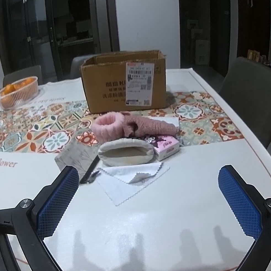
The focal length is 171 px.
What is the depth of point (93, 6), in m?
1.495
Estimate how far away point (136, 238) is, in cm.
19.7
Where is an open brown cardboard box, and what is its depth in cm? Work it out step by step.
Location: (123, 84)
Edge pixels: (82, 85), (165, 78)
Span in pixels = sqrt((165 - 82)^2 + (85 - 78)^2) = 83 px
Actual span: about 22.9 cm
Distance from the camera = focal length * actual span / span in pixels = 171 * 22.9 / 83 = 47.2 cm
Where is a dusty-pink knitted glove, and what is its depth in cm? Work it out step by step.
Location: (155, 127)
Edge pixels: (123, 125), (176, 127)
Span in pixels = sqrt((176 - 123)^2 + (127 - 125)^2) = 53 px
Actual span: about 10.8 cm
Distance from the camera = focal length * actual span / span in pixels = 171 * 10.8 / 53 = 34.8 cm
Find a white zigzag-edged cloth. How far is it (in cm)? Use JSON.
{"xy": [129, 179], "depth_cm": 28.7}
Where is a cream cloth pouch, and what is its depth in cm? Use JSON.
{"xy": [126, 152], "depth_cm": 32.1}
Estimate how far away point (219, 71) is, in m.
3.101
